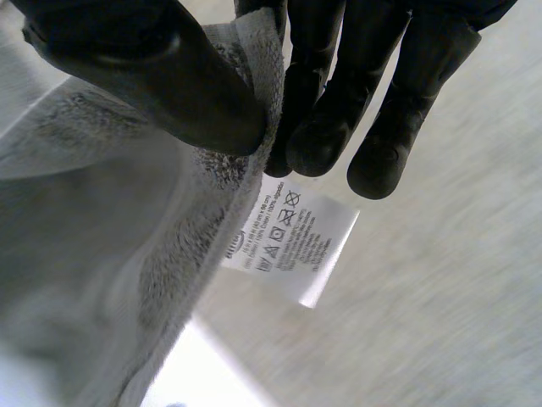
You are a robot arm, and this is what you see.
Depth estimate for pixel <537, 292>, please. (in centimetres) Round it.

53

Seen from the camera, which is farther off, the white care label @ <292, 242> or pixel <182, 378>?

white care label @ <292, 242>

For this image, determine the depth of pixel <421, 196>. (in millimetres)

573

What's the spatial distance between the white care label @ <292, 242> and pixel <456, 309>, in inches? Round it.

12

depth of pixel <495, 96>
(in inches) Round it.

22

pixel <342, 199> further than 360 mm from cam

Yes.

